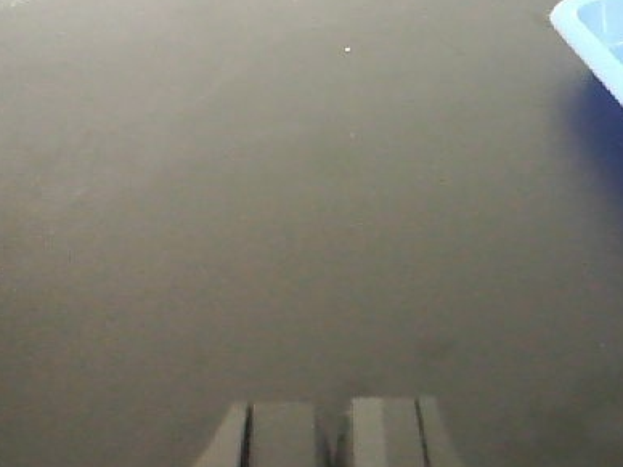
Pixel <410, 130> appears at a camera distance of 42.5cm.
The image puts pixel <65, 332> at a depth of 34.5cm.
The distance between the lens and pixel <145, 384> is 30.8cm.
